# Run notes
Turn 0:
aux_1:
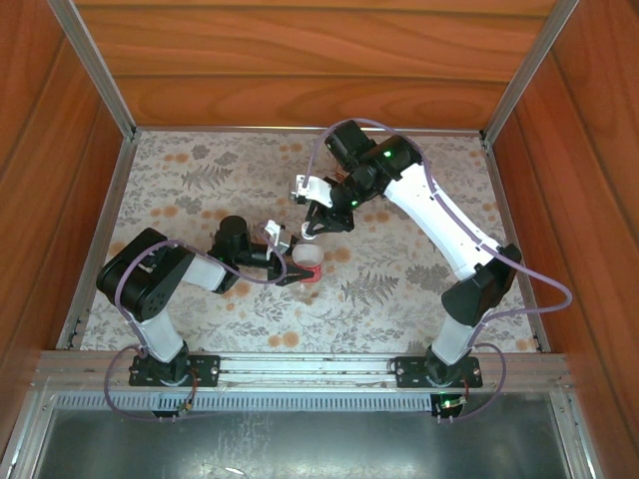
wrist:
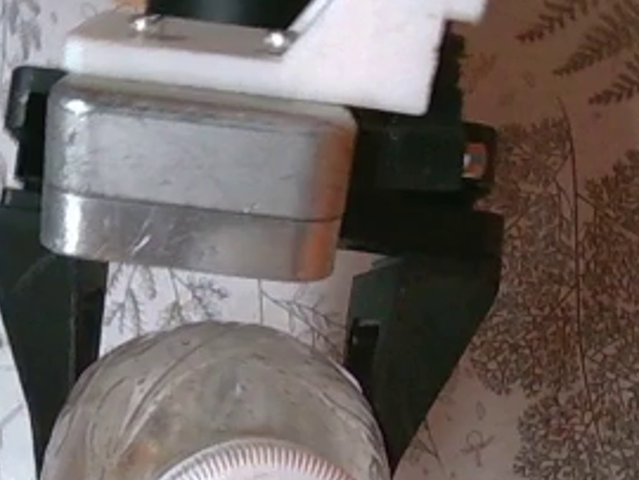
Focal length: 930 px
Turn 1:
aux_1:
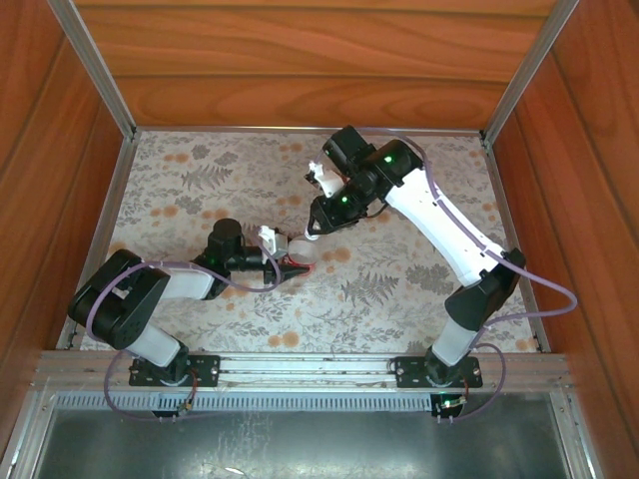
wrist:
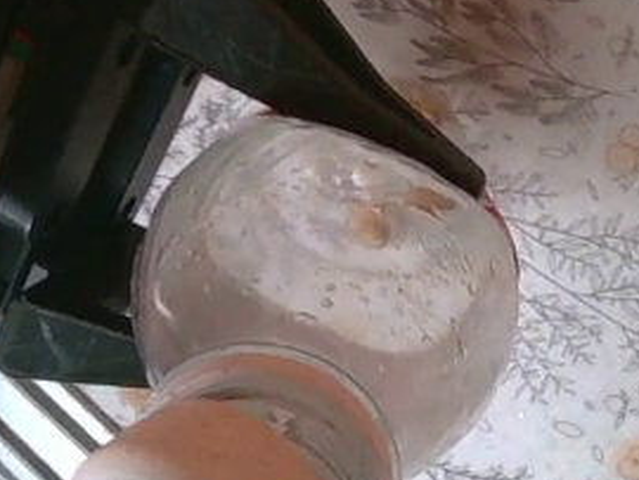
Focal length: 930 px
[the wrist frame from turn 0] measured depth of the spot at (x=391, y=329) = 7 in
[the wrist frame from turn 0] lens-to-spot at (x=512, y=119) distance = 15 in
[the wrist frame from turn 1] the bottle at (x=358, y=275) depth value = 6 in
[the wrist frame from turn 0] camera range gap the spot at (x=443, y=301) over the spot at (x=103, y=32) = 2 in
